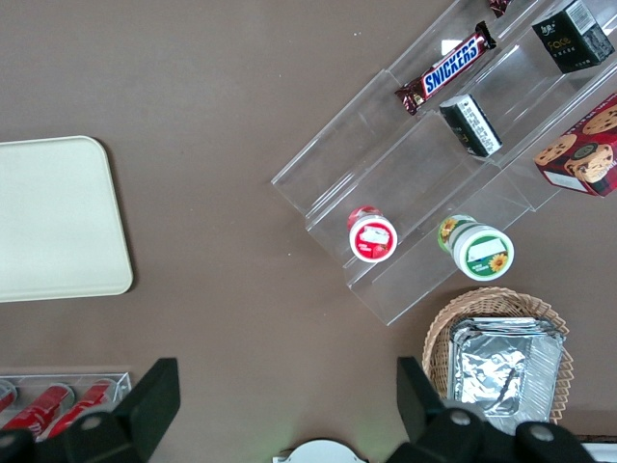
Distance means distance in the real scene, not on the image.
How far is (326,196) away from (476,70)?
0.877ft

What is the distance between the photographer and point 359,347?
649 mm

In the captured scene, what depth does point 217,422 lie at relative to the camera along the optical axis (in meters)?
0.697

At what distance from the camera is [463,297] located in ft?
1.948

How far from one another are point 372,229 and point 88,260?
0.483m

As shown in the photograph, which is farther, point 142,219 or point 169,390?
point 142,219

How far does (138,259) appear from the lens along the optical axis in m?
0.618

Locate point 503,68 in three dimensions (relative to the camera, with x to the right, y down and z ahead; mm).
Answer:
(258, -218, 525)

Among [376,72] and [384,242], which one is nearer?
[384,242]

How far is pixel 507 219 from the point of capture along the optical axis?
1.807 feet

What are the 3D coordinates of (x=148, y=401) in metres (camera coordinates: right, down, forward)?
(-0.050, 0.052, 0.116)

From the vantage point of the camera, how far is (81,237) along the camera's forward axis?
609mm

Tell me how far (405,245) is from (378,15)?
325 mm

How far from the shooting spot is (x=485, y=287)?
1.967 ft

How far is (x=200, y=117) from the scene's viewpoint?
21.94 inches

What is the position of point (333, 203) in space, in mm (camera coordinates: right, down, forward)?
(27, -38, 565)

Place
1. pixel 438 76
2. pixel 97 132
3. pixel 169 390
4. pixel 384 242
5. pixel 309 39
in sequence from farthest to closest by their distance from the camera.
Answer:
pixel 97 132 > pixel 309 39 > pixel 438 76 > pixel 384 242 > pixel 169 390

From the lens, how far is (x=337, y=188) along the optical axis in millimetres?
572

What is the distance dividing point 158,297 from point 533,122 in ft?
2.071

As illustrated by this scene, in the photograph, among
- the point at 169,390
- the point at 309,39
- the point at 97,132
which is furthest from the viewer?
the point at 97,132

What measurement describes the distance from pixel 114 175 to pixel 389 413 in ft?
2.024

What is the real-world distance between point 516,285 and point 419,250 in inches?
6.91

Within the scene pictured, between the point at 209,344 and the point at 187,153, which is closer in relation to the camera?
the point at 187,153
